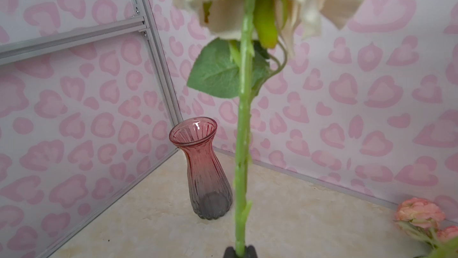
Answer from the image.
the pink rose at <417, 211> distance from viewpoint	39.6 cm
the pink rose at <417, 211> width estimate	4.9 cm
